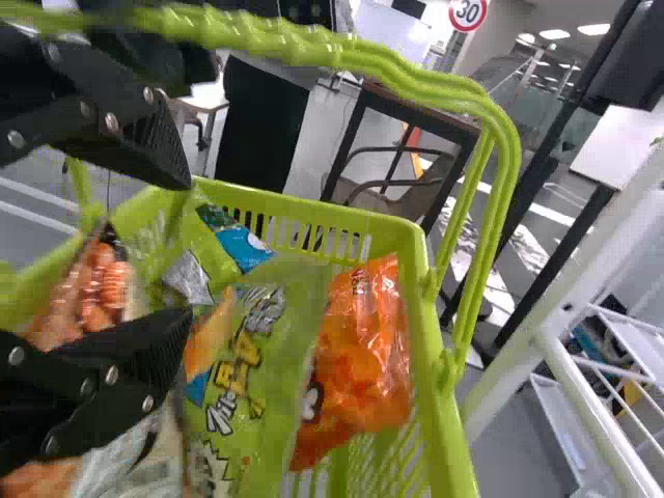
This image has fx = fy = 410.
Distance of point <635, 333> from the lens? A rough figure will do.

About 150 centimeters.

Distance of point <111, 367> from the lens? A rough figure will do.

About 12 centimeters.

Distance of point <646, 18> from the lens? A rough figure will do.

About 127 centimeters.

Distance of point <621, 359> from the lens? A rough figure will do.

About 179 centimeters.

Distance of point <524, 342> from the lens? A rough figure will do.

About 24 centimeters.

